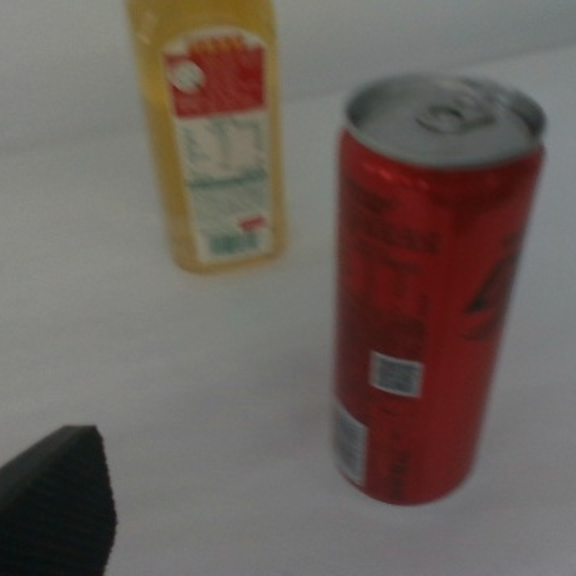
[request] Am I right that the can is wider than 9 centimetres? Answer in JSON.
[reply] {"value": false}
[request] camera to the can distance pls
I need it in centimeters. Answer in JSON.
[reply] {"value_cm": 18.8}
